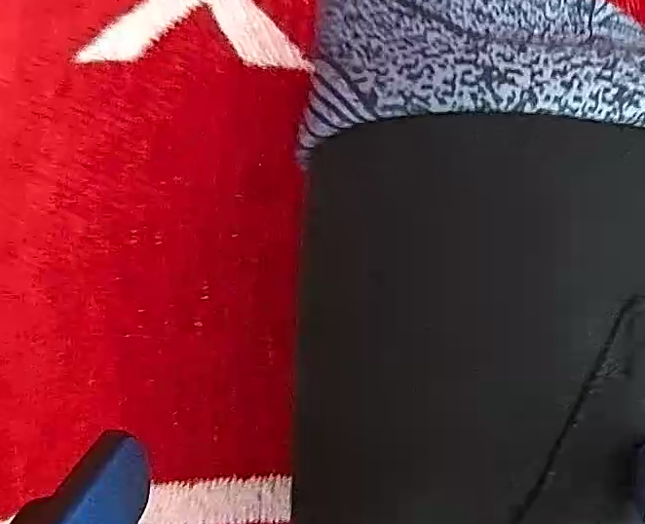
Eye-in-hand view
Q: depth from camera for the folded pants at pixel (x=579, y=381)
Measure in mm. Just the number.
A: 106
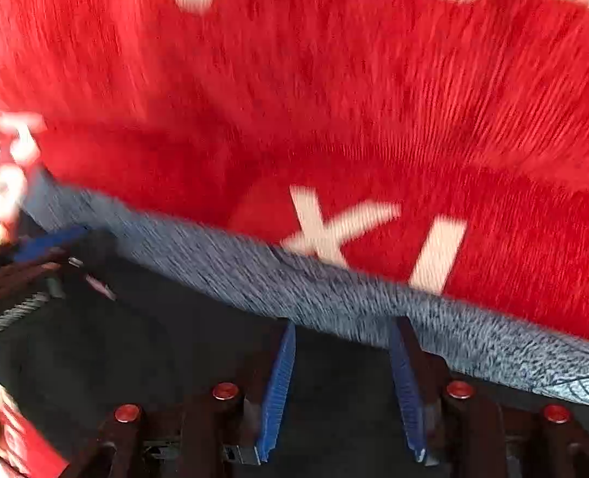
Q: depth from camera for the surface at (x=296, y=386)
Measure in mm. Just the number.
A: 160
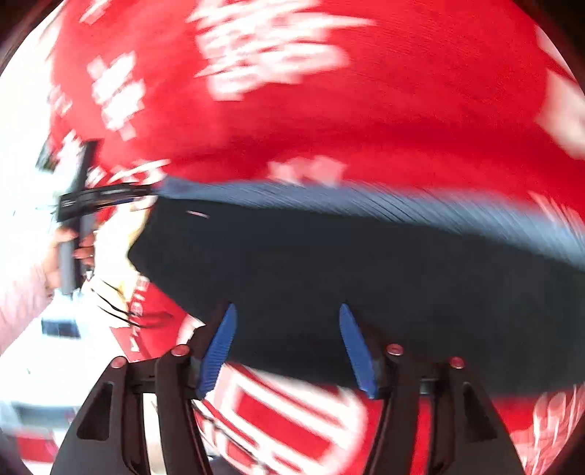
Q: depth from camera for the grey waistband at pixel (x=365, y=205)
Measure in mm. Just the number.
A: 212
